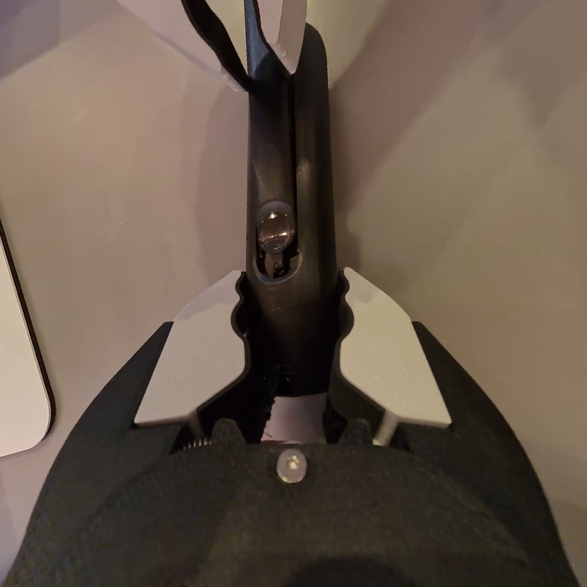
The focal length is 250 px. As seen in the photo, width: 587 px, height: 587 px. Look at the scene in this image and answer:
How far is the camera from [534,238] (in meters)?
0.129

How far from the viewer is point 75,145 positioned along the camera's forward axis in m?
0.172

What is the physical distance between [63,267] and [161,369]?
16.7 cm

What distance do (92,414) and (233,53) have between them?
145 mm

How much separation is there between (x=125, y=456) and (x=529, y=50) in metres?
0.231

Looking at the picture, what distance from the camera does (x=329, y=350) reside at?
103mm

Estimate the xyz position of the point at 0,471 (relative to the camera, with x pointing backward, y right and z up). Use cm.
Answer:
(-19.1, -22.3, -13.5)

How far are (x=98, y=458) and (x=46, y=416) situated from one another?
0.191m

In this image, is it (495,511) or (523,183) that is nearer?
(495,511)

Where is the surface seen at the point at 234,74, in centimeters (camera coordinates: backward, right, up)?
(-10.9, -2.6, 9.5)

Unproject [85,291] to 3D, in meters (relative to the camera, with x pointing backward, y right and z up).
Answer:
(-0.175, -0.145, 0.002)

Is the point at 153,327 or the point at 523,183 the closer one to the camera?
the point at 523,183

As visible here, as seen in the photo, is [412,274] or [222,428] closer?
[222,428]

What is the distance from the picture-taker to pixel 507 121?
0.129 metres

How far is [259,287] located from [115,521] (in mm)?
78

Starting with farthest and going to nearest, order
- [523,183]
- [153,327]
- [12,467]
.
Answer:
[12,467] → [153,327] → [523,183]

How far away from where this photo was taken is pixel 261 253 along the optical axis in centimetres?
11.3

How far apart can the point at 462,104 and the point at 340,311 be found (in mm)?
130

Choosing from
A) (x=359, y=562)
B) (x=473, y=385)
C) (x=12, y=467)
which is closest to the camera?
(x=359, y=562)

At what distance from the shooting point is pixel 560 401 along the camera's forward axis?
129 mm

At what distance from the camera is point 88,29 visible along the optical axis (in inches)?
6.60

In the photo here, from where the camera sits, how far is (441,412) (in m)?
0.062

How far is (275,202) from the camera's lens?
0.110 m
